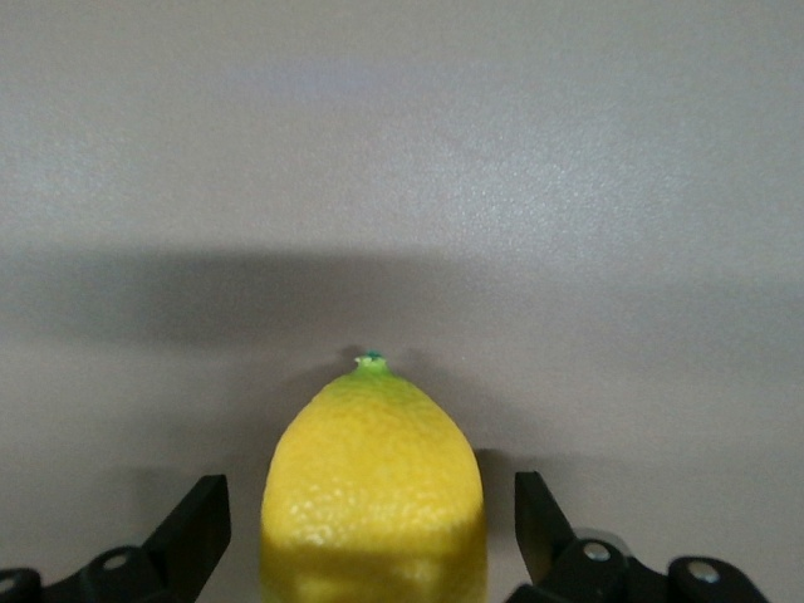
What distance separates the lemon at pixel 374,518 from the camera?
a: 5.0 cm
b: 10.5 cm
b
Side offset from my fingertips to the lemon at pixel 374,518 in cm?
0.4 cm to the right
